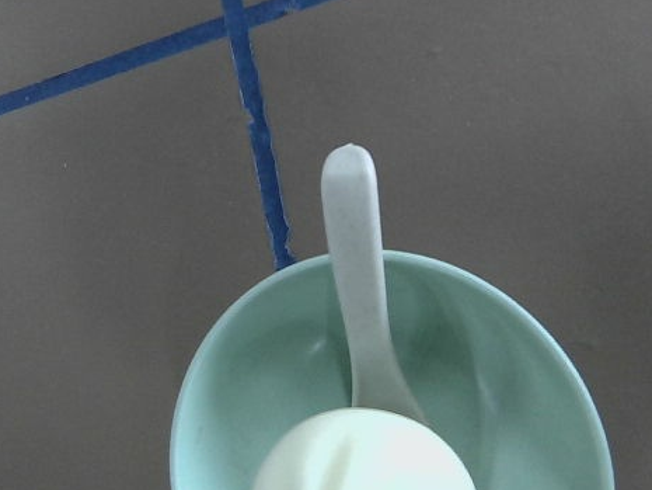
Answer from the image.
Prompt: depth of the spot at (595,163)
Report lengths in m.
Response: It's about 0.244 m away.

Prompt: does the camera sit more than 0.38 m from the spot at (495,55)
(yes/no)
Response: no

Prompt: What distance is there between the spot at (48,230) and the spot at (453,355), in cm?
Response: About 19.6 cm apart.

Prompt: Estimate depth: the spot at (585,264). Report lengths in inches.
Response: It's roughly 9.6 in from the lens.

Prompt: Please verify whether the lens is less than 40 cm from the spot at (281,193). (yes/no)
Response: yes

